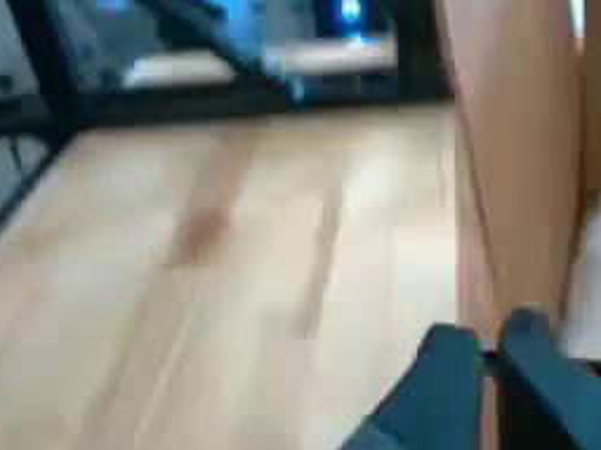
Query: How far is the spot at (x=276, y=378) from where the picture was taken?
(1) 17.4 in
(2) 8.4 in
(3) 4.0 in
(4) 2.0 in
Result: 1
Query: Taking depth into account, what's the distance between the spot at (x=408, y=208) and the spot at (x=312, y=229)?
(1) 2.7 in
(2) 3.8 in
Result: 1
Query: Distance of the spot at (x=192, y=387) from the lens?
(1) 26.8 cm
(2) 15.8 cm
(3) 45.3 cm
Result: 3
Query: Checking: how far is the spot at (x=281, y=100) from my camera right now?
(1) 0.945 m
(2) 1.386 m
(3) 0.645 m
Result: 3
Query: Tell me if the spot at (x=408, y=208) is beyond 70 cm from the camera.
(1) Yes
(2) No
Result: 2
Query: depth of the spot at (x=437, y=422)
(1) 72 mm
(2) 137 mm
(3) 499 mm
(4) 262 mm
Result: 1
